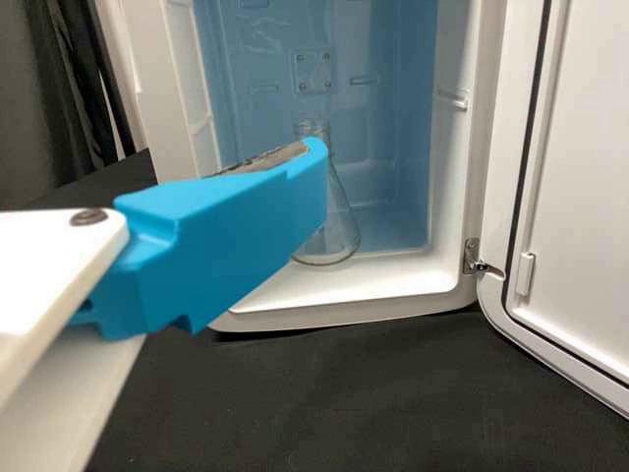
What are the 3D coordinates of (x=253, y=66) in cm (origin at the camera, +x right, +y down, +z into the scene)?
(-6.4, -18.9, 47.8)

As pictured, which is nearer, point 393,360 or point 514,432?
point 514,432

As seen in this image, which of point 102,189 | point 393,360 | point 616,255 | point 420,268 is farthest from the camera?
point 102,189

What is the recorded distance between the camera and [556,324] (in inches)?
12.45

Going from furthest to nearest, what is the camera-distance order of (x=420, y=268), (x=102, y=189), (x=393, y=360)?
(x=102, y=189) > (x=420, y=268) > (x=393, y=360)

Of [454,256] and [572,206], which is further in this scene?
[454,256]

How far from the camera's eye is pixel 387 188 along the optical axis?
55.7cm

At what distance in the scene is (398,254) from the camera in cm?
44.7

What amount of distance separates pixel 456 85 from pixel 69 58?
43.72 inches

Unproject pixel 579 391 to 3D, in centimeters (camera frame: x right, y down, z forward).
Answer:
(19.2, 11.1, 31.0)

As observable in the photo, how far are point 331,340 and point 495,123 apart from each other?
220 millimetres

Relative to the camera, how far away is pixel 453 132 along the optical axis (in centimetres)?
35.7

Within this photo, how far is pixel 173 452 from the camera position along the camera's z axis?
29.6 cm

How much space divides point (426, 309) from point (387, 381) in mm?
87

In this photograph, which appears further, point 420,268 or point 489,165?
point 420,268

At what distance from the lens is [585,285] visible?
0.952ft

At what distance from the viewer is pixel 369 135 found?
528mm

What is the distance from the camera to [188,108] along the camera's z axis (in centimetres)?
32.6

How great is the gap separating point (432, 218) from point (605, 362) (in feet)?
0.630

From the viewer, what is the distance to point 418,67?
43.6 cm

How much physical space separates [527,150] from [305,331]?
233 millimetres

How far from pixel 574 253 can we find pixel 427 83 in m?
0.207

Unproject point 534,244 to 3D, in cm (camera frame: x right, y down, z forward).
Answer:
(16.3, 0.6, 31.6)
